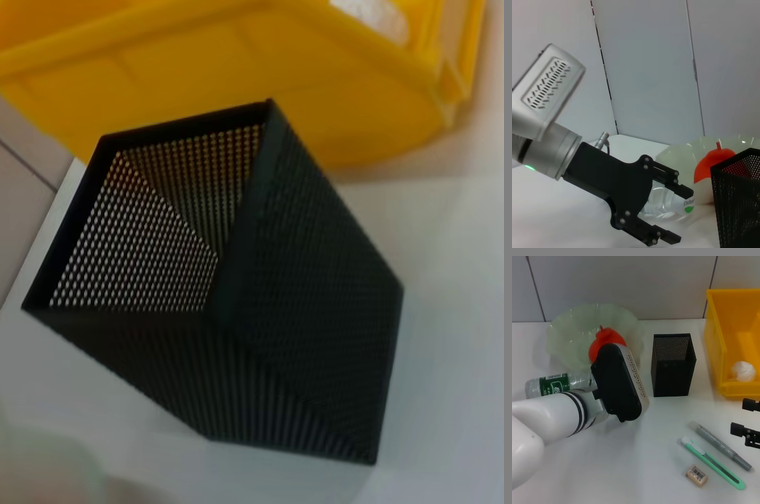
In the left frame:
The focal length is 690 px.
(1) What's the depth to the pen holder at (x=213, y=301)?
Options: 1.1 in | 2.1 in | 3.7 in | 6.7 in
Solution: 6.7 in
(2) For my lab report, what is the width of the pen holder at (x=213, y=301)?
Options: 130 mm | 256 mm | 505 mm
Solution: 130 mm
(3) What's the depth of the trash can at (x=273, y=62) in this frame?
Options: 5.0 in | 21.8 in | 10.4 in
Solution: 10.4 in
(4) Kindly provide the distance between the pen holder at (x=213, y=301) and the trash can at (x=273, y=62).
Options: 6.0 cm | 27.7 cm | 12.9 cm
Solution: 12.9 cm
